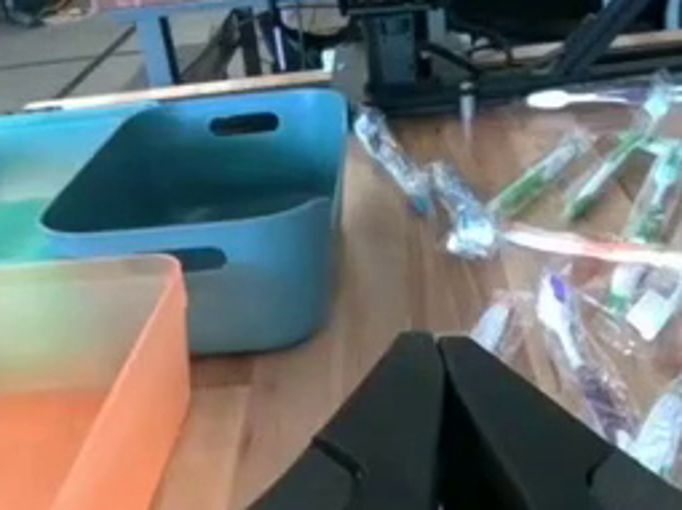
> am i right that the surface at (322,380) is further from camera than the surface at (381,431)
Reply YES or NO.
YES
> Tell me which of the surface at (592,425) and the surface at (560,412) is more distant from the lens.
surface at (592,425)
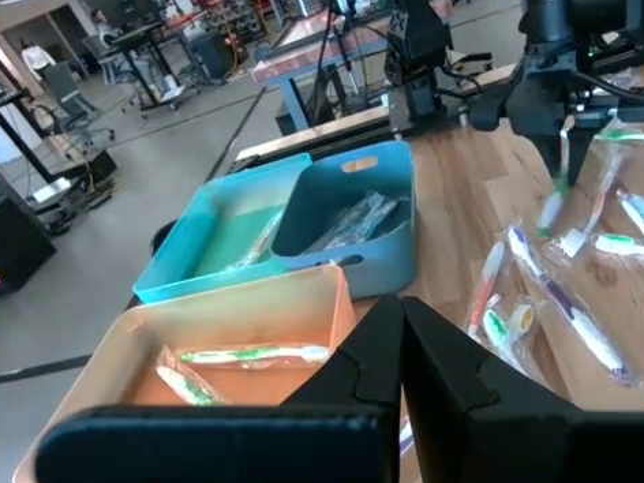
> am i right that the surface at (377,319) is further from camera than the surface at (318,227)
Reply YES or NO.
NO
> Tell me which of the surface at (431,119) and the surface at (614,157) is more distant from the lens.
surface at (431,119)
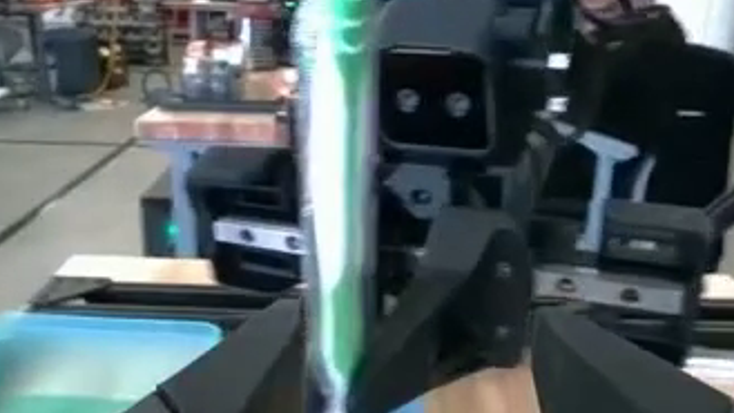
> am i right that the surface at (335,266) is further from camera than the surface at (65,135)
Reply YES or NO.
NO
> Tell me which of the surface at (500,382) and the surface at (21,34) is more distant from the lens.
surface at (21,34)
